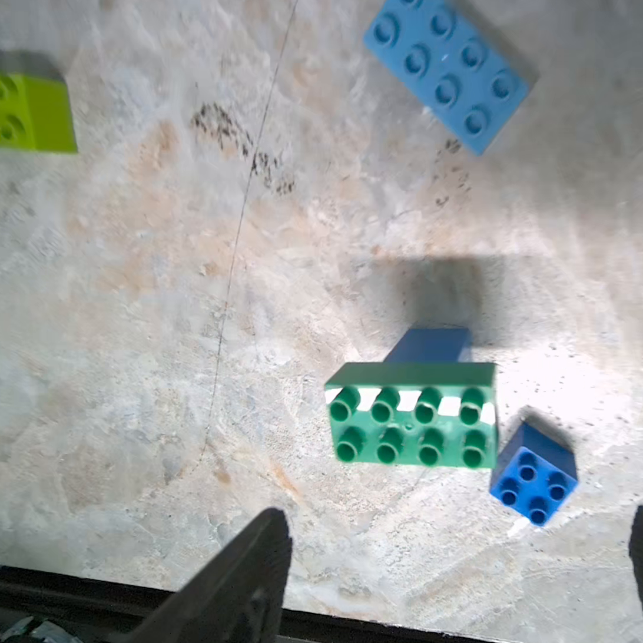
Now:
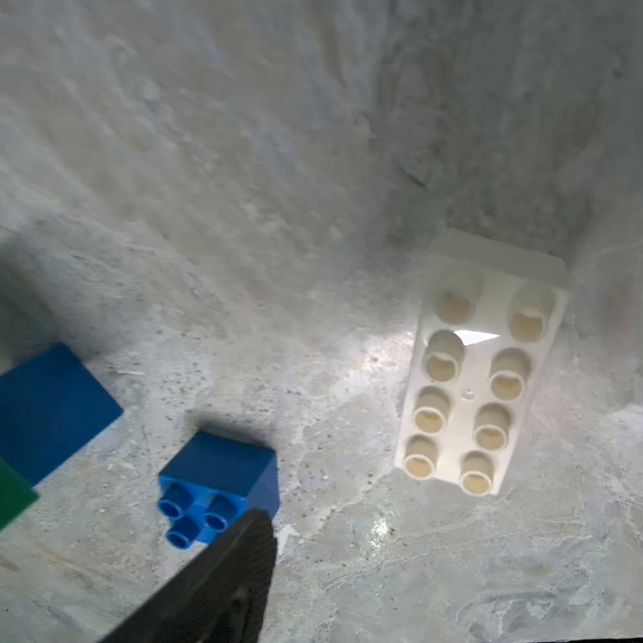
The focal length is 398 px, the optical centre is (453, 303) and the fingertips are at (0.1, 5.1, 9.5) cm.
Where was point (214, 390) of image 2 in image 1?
[562, 398]
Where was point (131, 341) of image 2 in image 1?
[525, 346]
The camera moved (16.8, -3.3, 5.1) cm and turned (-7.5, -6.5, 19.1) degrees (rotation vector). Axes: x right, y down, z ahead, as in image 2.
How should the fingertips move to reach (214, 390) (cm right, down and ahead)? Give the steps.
In image 1: (562, 398)
Lens distortion: small
With the camera's turn undone = (562, 398) rotated by (7.5, 6.5, -19.1) degrees = (627, 299)
Shift in x = 627 − 214 = 413 px
Pixels from centre = 627 − 453 = 174 px
Depth = (focal length × move right − pixels from centre × move ahead) / shift = (398 × 16.8 − 174 × 5.1) / 413 = (6686.4 − 887.4) / 413 = 5799 / 413 = 14.0 cm
Right of the camera ≈ -8.5 cm
Down from the camera ≈ 2.9 cm
From the fingertips = (right, down, depth) − fingertips = (-8.5, 2.9, 14.0) − (0.1, 5.1, 9.5) = (-8.6, -2.2, 4.5) cm
Between the fingers? no
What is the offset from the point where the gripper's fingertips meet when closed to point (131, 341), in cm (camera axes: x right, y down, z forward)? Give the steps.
In image 1: (525, 346)
Lens distortion: small
With the camera's turn undone = (525, 346) rotated by (7.5, 6.5, -19.1) degrees = (574, 261)
Shift in x = 574 − 131 = 443 px
Pixels from centre = 574 − 453 = 121 px
Depth = (focal length × move right − pixels from centre × move ahead) / shift = (398 × 16.8 − 121 × 5.1) / 443 = (6686.4 − 617.1) / 443 = 6069.3 / 443 = 13.7 cm
Right of the camera ≈ -11.2 cm
Down from the camera ≈ 1.2 cm
From the fingertips = (right, down, depth) − fingertips = (-11.2, 1.2, 13.7) − (0.1, 5.1, 9.5) = (-11.3, -3.9, 4.2) cm
Between the fingers? no
